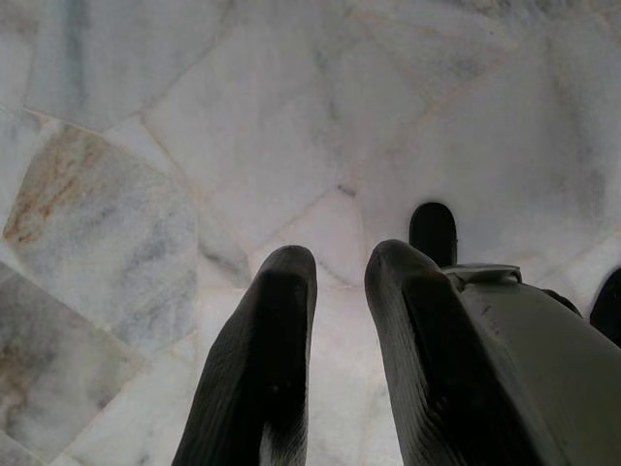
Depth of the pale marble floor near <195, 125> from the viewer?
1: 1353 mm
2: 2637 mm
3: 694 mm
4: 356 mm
3

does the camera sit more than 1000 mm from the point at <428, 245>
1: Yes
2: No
2

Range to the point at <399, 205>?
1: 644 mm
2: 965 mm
1

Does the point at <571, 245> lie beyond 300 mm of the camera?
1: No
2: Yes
2

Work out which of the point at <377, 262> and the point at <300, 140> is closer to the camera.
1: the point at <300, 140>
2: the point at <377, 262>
2

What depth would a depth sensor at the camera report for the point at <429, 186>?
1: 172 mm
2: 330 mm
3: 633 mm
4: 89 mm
3

